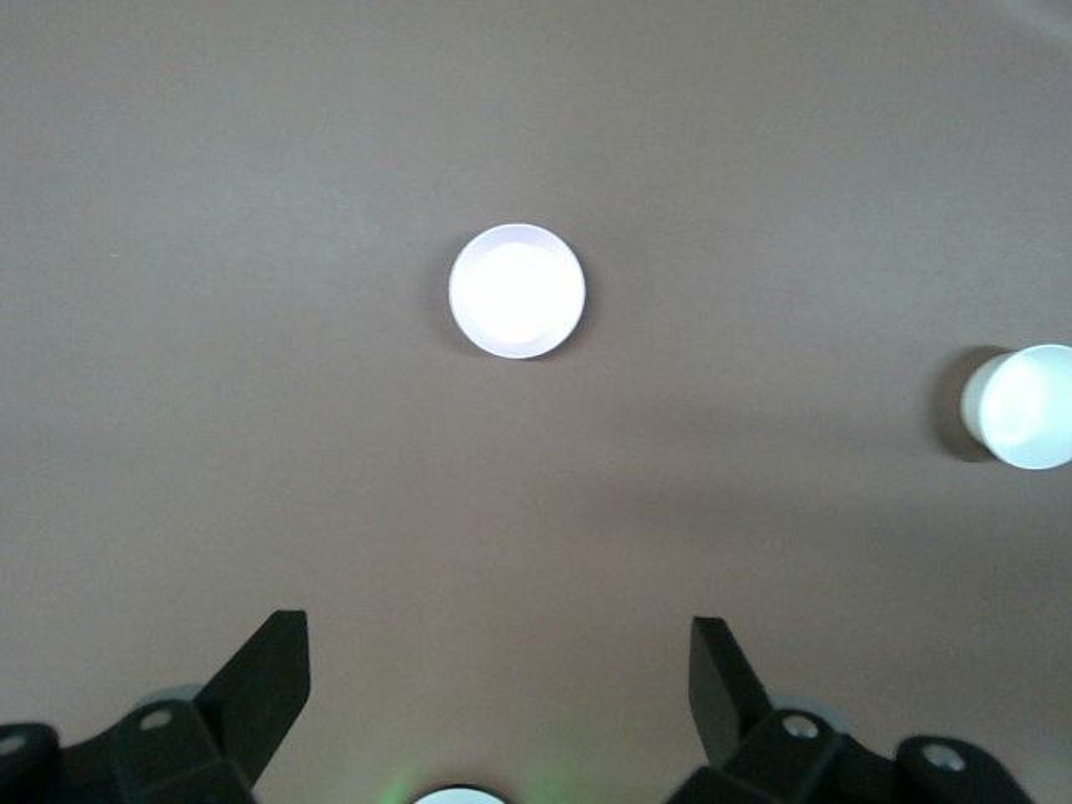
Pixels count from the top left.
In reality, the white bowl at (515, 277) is 5.0 inches wide.
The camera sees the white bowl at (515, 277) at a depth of 24.4 inches.
